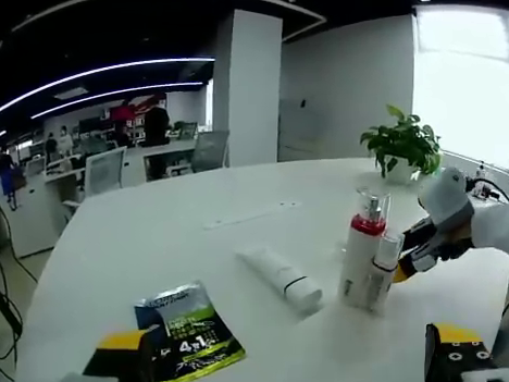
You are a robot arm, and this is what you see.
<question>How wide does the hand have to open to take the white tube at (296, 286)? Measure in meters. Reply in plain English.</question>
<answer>A grasp on the white tube at (296, 286) requires a jaw opening of about 0.043 m.</answer>
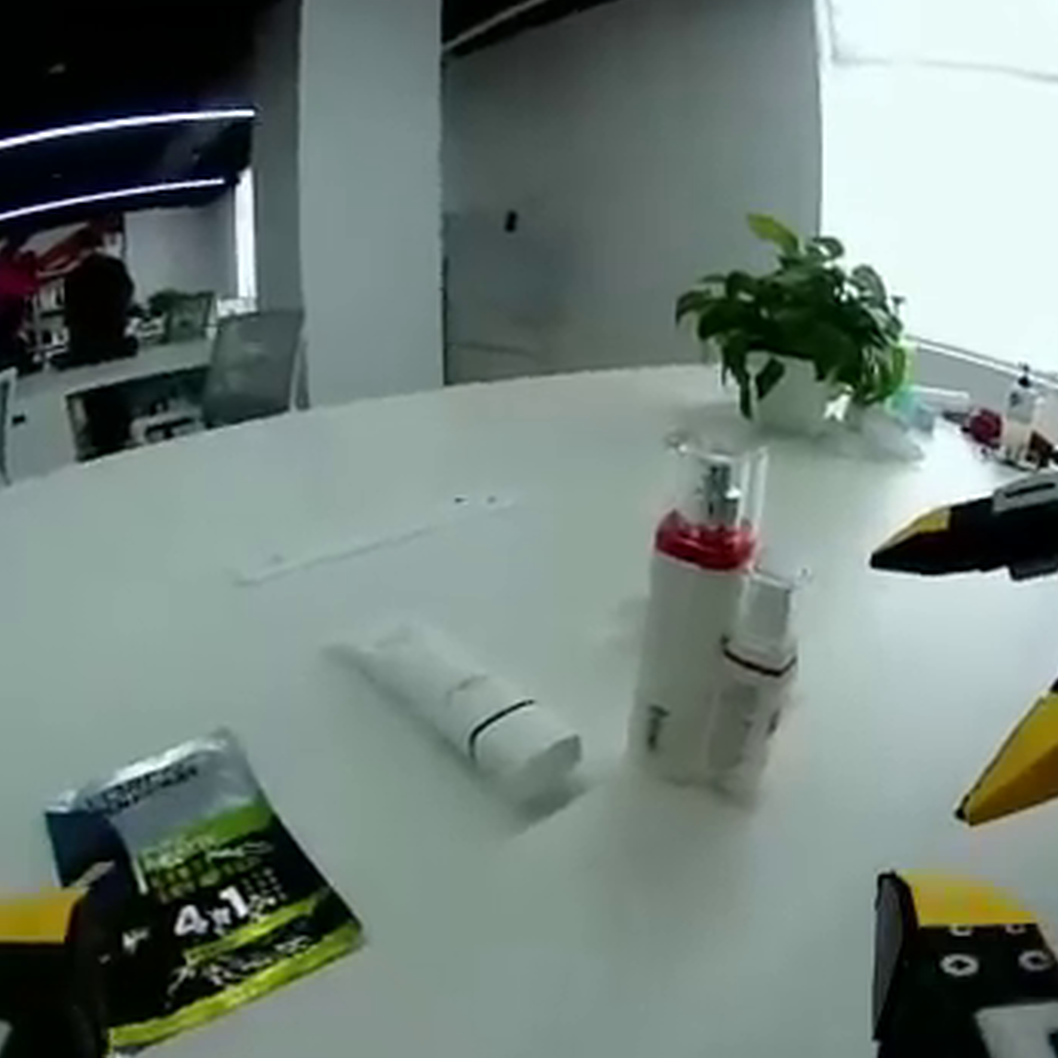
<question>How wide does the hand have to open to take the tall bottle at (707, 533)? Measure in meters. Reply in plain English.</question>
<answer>A grasp on the tall bottle at (707, 533) requires a jaw opening of about 0.038 m.</answer>
